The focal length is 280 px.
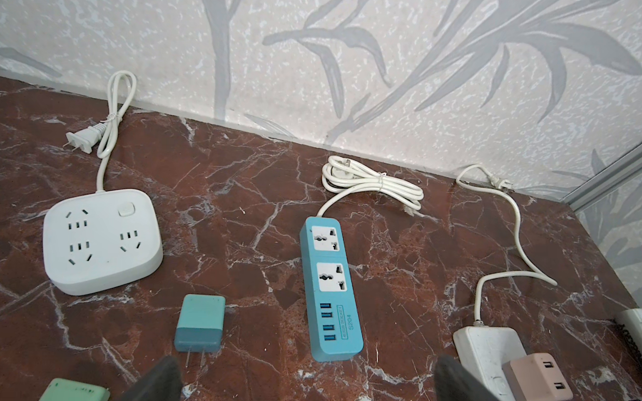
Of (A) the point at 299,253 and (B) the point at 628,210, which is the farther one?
(B) the point at 628,210

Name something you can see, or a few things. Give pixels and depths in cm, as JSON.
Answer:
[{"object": "rounded square white socket block", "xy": [101, 242], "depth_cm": 27.0}, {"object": "blue power strip", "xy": [330, 288], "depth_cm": 31.9}]

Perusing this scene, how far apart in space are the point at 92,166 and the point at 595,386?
728mm

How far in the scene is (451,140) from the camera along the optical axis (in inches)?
22.42

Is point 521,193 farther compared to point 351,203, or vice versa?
point 521,193

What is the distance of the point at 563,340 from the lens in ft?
1.389

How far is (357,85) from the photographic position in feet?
1.575

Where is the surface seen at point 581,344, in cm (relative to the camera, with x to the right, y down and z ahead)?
(38.5, 20.1, 42.8)

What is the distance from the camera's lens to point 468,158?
1.983 feet

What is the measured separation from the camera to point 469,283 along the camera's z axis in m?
0.431

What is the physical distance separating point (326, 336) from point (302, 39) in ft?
1.249

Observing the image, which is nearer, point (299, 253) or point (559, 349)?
point (299, 253)

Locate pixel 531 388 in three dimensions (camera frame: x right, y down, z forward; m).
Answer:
(0.219, 0.184, 0.295)

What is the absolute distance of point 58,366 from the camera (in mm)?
226

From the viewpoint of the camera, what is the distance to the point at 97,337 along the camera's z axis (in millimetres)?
247

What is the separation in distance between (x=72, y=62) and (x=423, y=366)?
2.098ft

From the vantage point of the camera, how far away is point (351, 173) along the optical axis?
0.447 meters

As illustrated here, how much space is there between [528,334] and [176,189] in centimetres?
52.8
